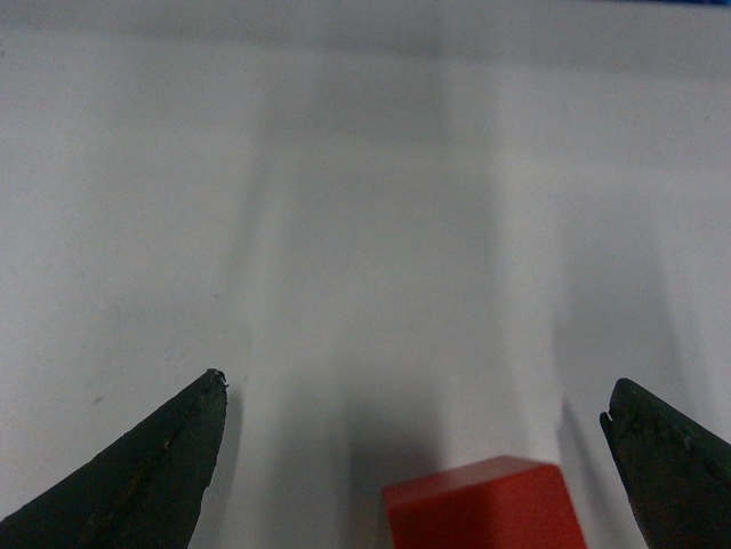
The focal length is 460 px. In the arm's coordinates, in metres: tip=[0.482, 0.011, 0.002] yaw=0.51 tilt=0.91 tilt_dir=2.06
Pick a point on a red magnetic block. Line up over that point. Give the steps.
Red magnetic block: at (486, 506)
Spot straight below the gripper: (406, 400)
Error right in the picture ≈ 0.012 m
Error up in the picture ≈ -0.023 m
Picture right, in the arm's axes = (cos(yaw), sin(yaw)) = (cos(0.51), sin(0.51)) = (0.873, 0.488)
Picture up, in the arm's axes = (-sin(yaw), cos(yaw)) = (-0.488, 0.873)
Move = error right × picture right + error up × picture up = 0.012 × (0.873, 0.488) + (-0.023) × (-0.488, 0.873) = (0.022, -0.014) m
New position = tip + move = (0.482, 0.011) + (0.022, -0.014) = (0.504, -0.003) m
Distance to move = √(0.022² + (-0.014)²) = 0.026 m
Lined up to begin with (within 0.02 m)? 0.026 ≥ 0.02, so no
